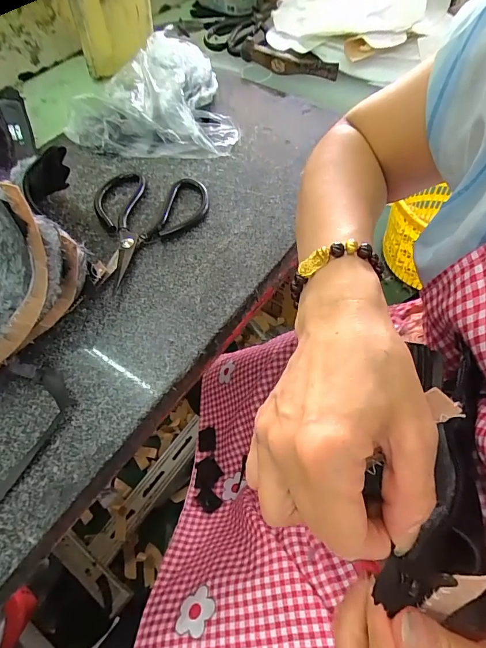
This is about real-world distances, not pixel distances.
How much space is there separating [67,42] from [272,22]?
0.318m

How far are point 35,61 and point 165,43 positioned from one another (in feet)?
0.847

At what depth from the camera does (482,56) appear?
0.649 ft

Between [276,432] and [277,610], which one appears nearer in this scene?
[276,432]

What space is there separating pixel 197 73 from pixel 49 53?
27.8cm

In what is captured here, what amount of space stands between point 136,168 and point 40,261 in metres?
0.191

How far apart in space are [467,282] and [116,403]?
0.255 meters

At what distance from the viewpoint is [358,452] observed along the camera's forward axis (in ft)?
0.497

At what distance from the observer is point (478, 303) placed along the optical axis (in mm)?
216

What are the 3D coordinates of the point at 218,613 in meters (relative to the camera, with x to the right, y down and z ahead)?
(-0.022, 0.259, 0.335)

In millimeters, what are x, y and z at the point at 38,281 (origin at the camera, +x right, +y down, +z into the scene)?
(-156, -33, 287)

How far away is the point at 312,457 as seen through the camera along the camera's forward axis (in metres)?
0.150

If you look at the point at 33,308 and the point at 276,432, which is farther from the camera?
the point at 33,308

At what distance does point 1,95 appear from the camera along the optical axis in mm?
432

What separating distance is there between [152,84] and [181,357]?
12.78 inches

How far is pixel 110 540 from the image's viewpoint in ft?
2.789

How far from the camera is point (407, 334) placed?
352 millimetres

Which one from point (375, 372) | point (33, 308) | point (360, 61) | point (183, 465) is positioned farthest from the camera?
point (183, 465)

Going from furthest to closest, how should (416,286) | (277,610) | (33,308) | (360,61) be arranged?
1. (416,286)
2. (360,61)
3. (277,610)
4. (33,308)

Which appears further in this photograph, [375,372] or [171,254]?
[171,254]

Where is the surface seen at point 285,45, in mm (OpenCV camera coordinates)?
(61, -393, 530)

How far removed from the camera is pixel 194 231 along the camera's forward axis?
0.378 m

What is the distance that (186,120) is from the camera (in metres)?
0.408
